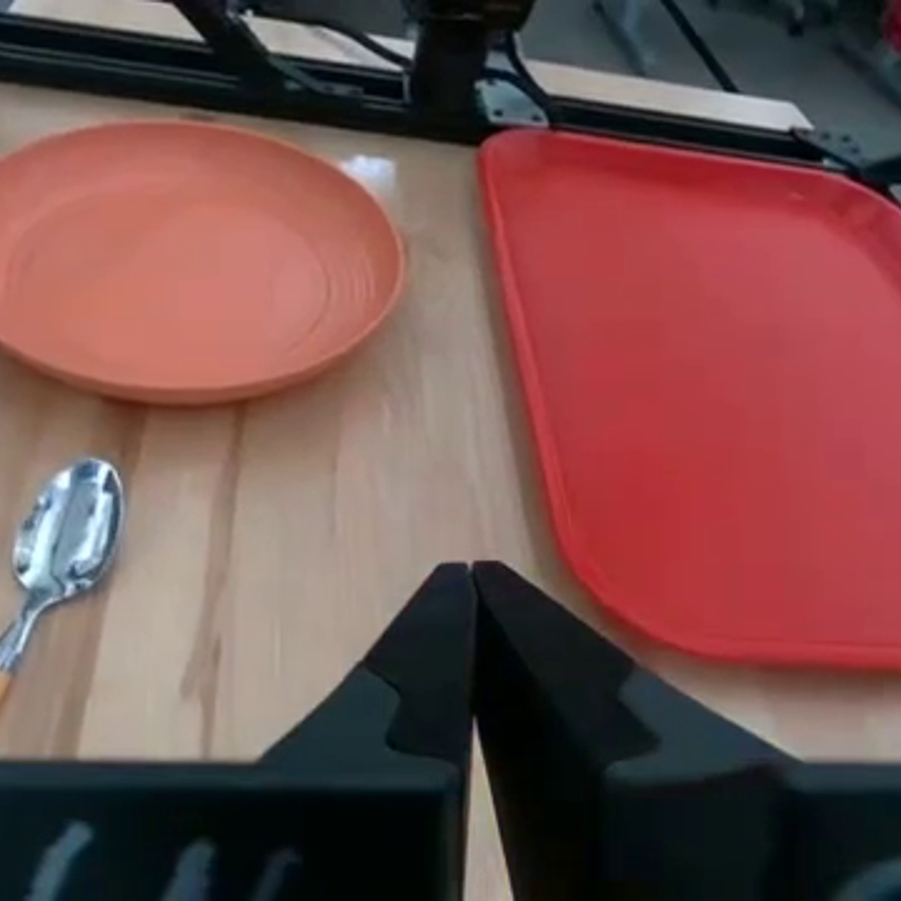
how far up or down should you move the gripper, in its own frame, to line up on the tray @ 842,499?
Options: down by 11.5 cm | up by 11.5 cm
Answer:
down by 11.5 cm
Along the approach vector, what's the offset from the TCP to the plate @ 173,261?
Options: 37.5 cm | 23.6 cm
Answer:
37.5 cm
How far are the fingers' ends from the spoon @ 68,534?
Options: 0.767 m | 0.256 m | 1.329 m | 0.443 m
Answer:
0.256 m
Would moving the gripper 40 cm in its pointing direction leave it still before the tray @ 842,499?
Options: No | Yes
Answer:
No
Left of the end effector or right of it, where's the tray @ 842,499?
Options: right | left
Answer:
right
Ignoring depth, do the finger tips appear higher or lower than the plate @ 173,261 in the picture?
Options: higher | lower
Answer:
lower
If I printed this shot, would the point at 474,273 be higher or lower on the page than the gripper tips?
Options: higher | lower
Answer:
higher
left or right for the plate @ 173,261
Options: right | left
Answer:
left
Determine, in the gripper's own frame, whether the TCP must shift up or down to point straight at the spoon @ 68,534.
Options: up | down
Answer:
down
